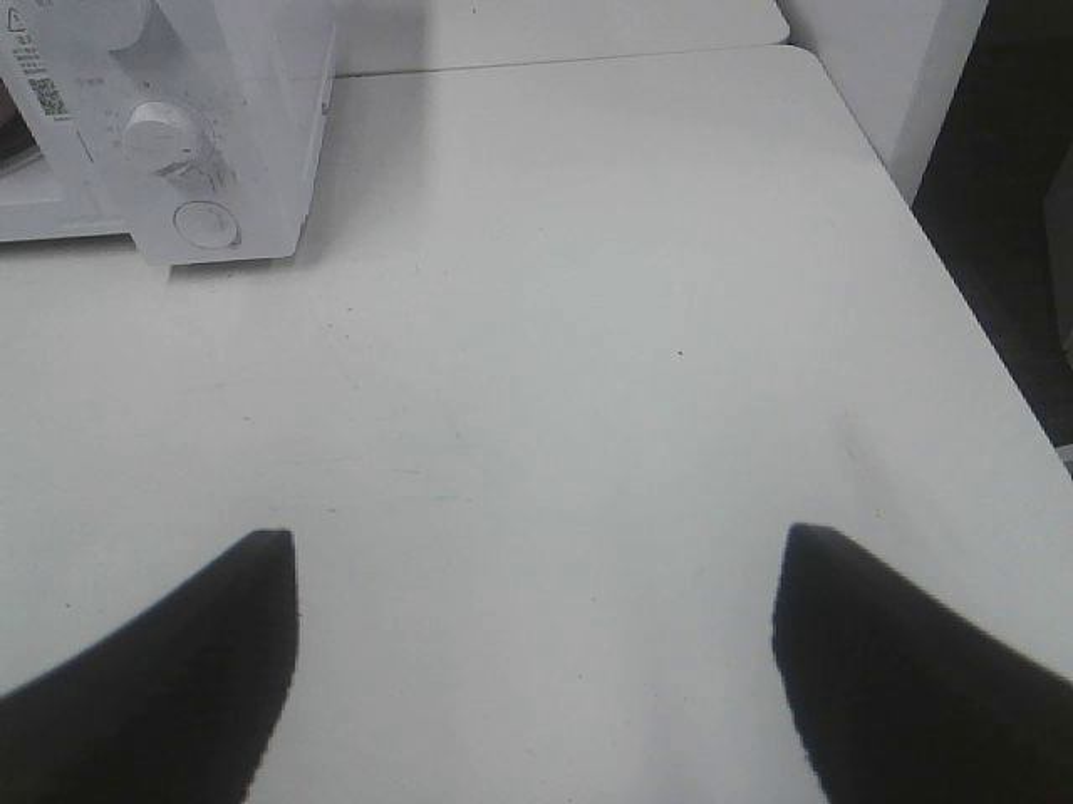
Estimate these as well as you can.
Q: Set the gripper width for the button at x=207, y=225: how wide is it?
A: About 36 mm, judging by the image.
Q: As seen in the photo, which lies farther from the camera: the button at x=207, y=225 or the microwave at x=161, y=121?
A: The button is further away.
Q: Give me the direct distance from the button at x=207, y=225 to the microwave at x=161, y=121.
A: Approximately 80 mm.
